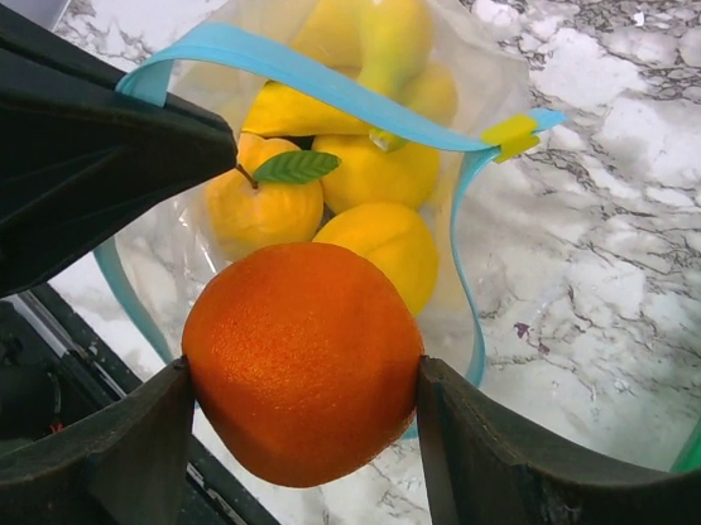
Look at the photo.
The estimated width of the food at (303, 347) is 62 mm.
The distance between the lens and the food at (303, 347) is 123 mm.
